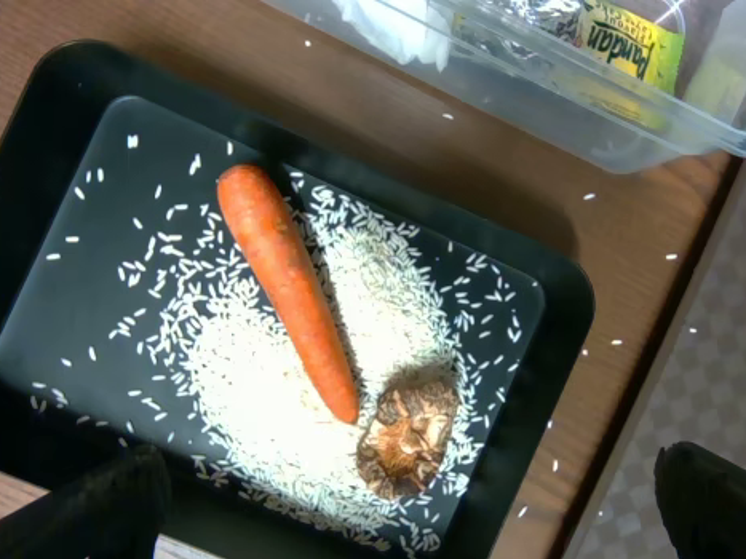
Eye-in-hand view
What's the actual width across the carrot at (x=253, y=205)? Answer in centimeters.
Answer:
It measures about 2.3 centimeters.
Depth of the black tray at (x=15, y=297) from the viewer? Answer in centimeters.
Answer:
Approximately 25.4 centimeters.
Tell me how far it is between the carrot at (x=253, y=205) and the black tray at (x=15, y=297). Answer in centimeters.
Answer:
Approximately 13.2 centimeters.
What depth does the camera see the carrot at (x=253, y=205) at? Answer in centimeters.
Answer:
That's 23.8 centimeters.
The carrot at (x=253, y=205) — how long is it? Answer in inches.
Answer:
around 5.0 inches
